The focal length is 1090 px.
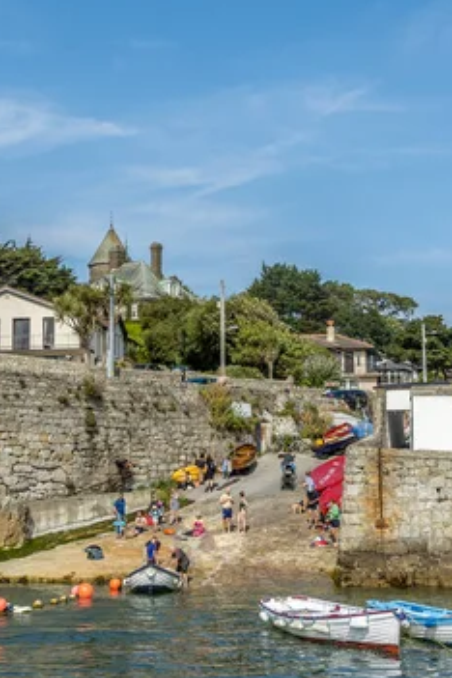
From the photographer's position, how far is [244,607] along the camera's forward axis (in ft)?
91.3

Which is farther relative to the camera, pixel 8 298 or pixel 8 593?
pixel 8 298

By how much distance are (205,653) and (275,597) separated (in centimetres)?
491

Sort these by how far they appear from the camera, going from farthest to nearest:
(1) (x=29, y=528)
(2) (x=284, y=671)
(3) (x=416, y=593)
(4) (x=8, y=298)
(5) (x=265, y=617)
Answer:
(4) (x=8, y=298) > (1) (x=29, y=528) > (3) (x=416, y=593) > (5) (x=265, y=617) > (2) (x=284, y=671)

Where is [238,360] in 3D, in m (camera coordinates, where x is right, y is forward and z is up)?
(0.78, 68.95, -1.35)

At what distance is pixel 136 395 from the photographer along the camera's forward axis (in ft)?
149

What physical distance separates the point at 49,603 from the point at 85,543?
7.10 meters

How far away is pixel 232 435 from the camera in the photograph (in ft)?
165

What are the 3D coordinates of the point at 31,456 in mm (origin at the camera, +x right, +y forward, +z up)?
(-7090, 39750, -4307)

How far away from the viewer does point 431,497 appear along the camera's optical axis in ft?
106

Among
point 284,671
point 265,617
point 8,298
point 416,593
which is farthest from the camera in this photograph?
point 8,298

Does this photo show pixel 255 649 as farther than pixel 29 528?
No

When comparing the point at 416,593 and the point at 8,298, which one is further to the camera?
the point at 8,298

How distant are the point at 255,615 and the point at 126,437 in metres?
18.4

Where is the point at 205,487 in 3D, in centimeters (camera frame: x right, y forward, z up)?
(-81, 4358, -592)

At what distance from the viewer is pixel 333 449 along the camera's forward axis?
48033 millimetres

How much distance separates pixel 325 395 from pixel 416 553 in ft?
85.2

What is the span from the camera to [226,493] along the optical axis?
4045 centimetres

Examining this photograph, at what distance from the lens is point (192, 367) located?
72045 mm

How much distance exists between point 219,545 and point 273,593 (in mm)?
5907

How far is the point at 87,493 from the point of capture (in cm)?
4136

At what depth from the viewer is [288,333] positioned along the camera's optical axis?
245ft

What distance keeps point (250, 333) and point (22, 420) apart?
101 ft
